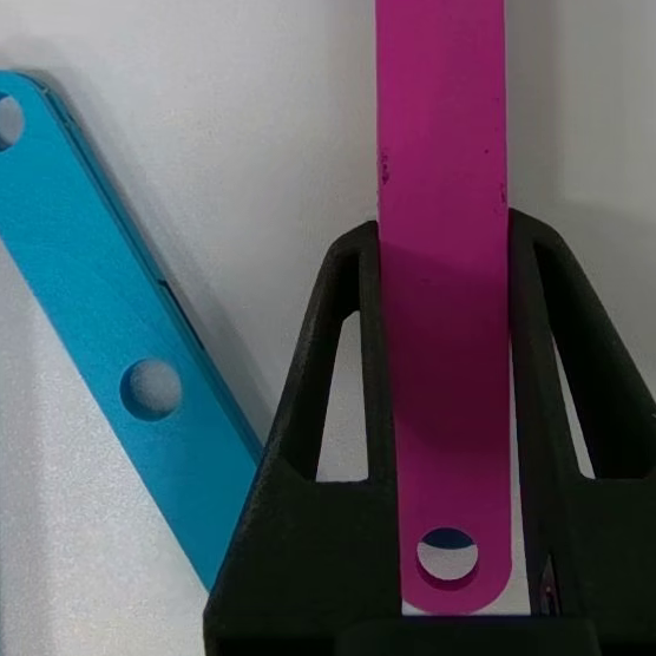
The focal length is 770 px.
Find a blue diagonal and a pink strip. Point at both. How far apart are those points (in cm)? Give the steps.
Blue diagonal: pixel (94, 315), depth ≈ 12.4 cm
Pink strip: pixel (441, 78), depth ≈ 11.3 cm
Gap across the image ≈ 6.6 cm
Depth gap = 12.4 − 11.3 = 1.1 cm
Total distance = √(gap across the image² + depth gap²) = √(6.6² + 1.1²) = 6.7 cm
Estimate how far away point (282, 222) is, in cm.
12.9
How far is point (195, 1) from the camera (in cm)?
12.9
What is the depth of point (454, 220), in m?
0.12
